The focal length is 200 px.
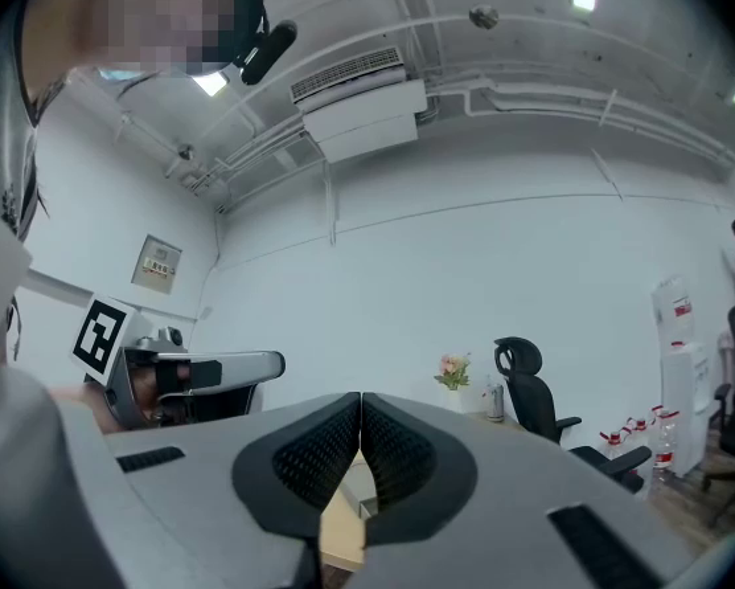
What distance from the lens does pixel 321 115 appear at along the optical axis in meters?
1.244

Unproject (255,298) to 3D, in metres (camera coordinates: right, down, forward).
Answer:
(-1.072, 0.038, 1.762)

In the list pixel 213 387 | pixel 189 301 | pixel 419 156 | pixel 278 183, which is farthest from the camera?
pixel 278 183

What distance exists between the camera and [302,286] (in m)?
1.619

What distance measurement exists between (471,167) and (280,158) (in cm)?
199.5

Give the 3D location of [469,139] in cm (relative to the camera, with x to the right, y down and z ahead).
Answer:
(102.3, -153.8, 156.2)

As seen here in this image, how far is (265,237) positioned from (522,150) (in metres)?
2.743

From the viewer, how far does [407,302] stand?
130.3 centimetres

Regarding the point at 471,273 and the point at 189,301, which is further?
the point at 189,301

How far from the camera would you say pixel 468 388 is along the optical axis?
40.70 inches

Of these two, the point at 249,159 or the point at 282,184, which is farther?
the point at 282,184

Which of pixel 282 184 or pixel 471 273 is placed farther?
pixel 282 184

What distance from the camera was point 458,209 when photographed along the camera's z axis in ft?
4.529

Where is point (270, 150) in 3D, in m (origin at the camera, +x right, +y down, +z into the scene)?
(-1.018, -1.522, 1.702)

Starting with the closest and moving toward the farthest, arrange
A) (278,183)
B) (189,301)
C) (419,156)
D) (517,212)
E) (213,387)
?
(213,387)
(517,212)
(419,156)
(189,301)
(278,183)

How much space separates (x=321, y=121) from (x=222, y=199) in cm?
181.2

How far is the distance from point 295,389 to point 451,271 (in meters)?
1.408

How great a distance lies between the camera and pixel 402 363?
1.201 m

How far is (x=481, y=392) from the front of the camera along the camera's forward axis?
99.7 cm

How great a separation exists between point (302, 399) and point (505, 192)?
2.229 meters

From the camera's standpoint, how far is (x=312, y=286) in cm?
158.4

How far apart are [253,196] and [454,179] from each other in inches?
94.21

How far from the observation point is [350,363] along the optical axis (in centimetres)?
130.2
